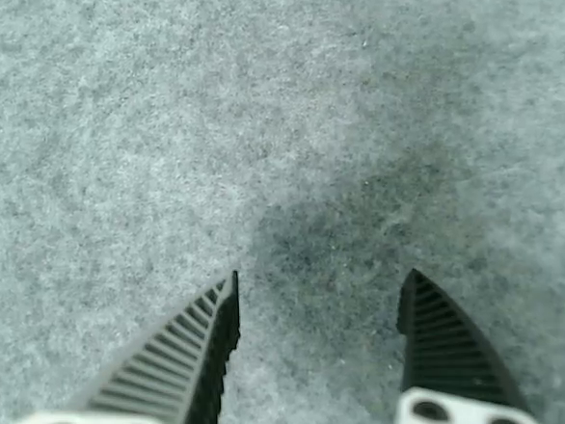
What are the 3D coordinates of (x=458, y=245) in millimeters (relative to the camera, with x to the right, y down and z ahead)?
(55, 10, 140)

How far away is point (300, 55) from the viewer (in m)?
0.142

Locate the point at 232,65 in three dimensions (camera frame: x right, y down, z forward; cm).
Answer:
(-1.6, -4.8, 14.4)

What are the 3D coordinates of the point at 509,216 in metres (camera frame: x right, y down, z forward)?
(0.071, 0.001, 0.138)

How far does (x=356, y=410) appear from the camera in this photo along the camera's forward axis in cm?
14.5

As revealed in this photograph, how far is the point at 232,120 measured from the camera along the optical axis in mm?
144

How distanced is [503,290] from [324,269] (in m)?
0.056

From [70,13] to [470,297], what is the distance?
0.530 feet

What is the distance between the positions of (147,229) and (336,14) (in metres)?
0.093

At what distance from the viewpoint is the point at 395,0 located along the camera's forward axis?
0.138 metres

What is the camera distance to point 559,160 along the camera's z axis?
0.447 feet

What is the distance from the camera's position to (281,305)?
145 millimetres

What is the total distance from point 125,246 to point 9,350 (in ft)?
0.186

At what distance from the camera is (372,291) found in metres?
0.143

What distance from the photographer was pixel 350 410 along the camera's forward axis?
0.475 feet

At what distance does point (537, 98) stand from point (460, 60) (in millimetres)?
26

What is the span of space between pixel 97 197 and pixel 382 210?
9.5 cm

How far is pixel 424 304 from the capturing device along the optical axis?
107 millimetres
